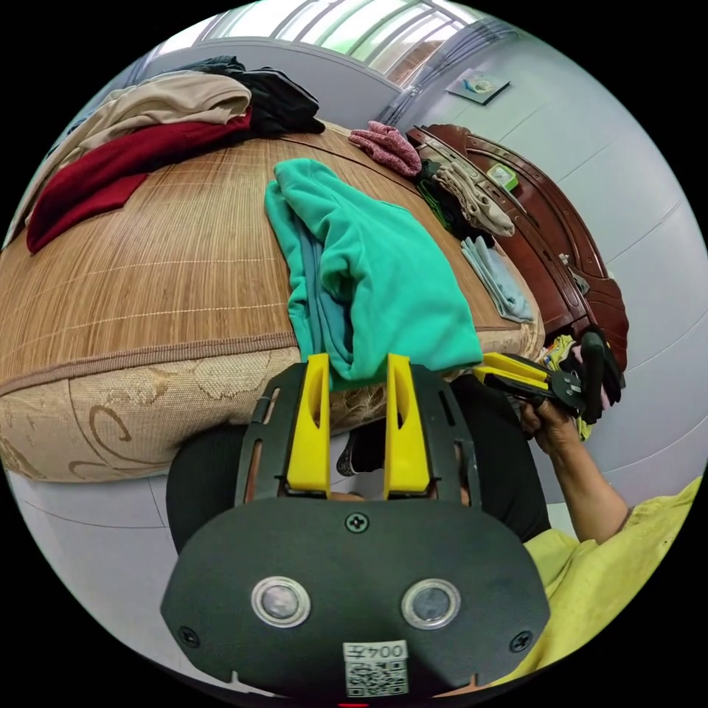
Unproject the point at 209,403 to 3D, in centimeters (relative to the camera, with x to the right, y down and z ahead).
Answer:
(-12.2, 3.6, 14.6)

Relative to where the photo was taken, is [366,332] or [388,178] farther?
[388,178]

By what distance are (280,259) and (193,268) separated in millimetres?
103

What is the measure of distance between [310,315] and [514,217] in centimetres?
132.3

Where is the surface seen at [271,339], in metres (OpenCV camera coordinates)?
(-0.079, -0.019, 0.185)

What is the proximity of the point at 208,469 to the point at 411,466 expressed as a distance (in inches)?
6.38

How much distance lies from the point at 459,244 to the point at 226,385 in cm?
88.5

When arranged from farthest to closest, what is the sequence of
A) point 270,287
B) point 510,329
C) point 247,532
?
point 510,329
point 270,287
point 247,532

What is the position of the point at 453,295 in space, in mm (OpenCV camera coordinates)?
(144, -95, 279)

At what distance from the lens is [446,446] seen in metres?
0.071

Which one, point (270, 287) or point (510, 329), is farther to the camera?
point (510, 329)

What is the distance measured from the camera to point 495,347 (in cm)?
45.7

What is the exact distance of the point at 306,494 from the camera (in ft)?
0.197

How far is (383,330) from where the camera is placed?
0.182 meters

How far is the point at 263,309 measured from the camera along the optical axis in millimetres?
193

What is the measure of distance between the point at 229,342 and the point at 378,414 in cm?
22.8

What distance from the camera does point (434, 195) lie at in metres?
0.718

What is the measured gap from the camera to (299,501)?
50 mm

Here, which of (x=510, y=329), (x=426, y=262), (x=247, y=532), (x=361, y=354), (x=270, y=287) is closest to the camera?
(x=247, y=532)

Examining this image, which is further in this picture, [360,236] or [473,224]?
[473,224]

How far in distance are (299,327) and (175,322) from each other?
0.393 ft

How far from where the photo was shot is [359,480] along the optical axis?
0.735 metres

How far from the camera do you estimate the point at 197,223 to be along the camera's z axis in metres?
0.186
